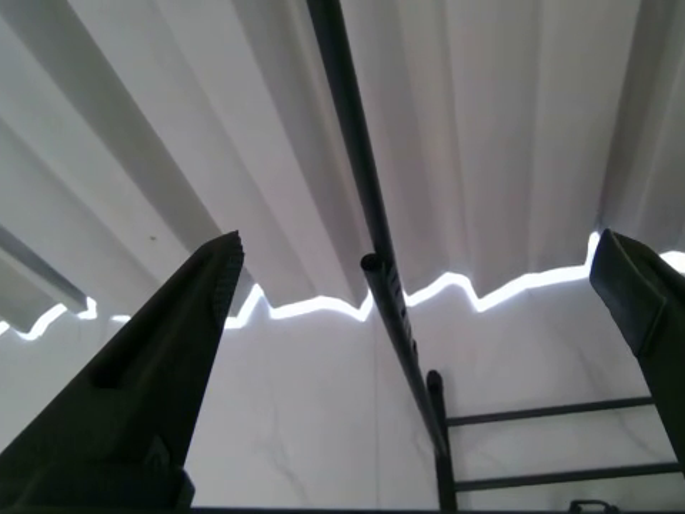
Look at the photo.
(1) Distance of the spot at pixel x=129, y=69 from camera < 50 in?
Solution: Yes
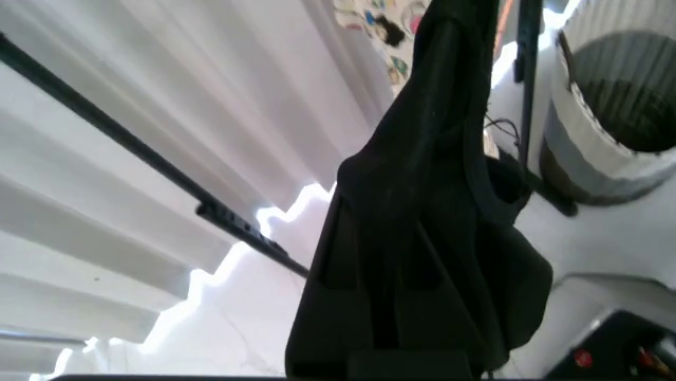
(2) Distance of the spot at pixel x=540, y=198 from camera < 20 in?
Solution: No
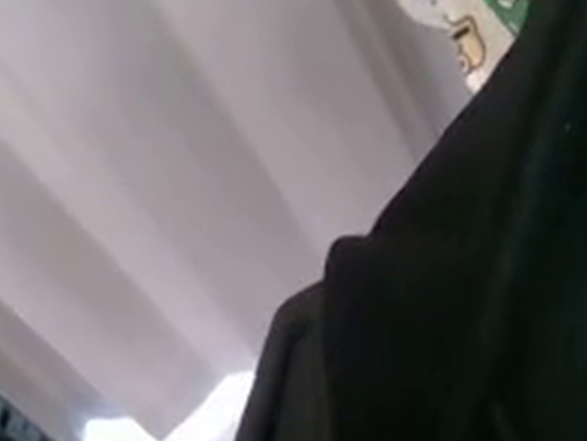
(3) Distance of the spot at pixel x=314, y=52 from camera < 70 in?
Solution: Yes
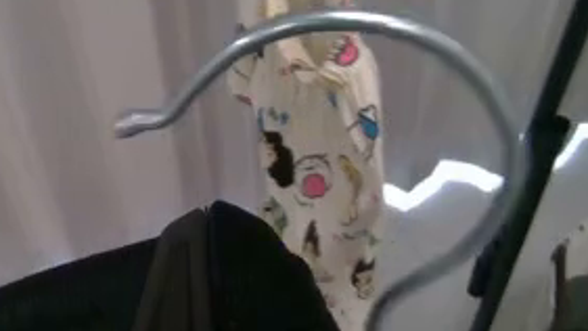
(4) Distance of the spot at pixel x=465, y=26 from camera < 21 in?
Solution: No
